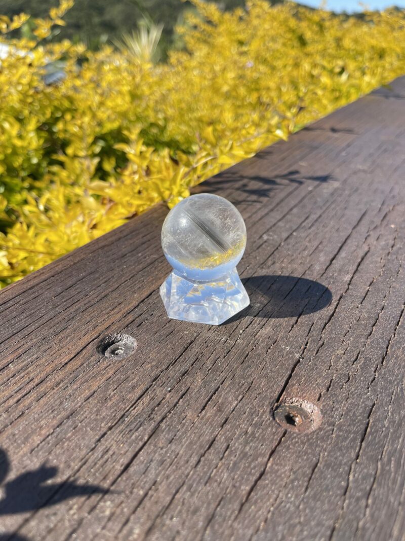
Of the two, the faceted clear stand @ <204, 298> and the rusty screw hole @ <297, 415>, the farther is the faceted clear stand.
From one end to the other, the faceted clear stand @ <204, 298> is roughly 2.8 centimeters.
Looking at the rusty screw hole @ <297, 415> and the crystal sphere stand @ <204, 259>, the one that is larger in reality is the crystal sphere stand.
